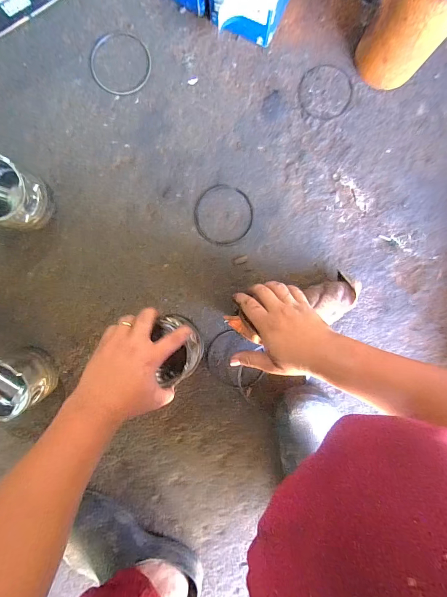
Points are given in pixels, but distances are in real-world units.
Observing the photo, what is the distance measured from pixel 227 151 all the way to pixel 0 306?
1.524 ft

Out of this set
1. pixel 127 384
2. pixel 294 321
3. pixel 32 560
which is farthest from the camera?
pixel 294 321

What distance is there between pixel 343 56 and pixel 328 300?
0.399 metres

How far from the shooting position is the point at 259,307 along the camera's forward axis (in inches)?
16.01

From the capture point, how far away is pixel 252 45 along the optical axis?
1.606 ft

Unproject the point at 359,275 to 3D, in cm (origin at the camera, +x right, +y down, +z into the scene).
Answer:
(23.1, -3.8, 51.4)

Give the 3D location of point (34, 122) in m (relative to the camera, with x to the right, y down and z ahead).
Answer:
(-0.313, -0.290, 0.498)

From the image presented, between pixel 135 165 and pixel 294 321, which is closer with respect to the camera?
pixel 294 321

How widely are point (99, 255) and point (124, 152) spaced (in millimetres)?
175

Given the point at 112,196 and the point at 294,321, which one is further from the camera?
the point at 112,196

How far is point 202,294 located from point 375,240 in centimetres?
30.8

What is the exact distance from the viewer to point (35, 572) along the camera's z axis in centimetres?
23.9

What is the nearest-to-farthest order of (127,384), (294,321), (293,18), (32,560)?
(32,560) < (127,384) < (294,321) < (293,18)

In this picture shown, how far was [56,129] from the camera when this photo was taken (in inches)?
19.64

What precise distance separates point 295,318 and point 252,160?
0.919ft

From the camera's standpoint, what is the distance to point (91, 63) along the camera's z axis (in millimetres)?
493

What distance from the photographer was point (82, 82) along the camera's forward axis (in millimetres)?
496

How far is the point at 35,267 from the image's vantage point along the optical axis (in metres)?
0.511

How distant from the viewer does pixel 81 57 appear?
1.618 ft

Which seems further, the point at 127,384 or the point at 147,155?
the point at 147,155

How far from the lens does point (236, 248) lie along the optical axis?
50.7 centimetres

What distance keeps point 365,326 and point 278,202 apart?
256 millimetres

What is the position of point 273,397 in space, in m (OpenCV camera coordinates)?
(0.084, 0.164, 0.502)
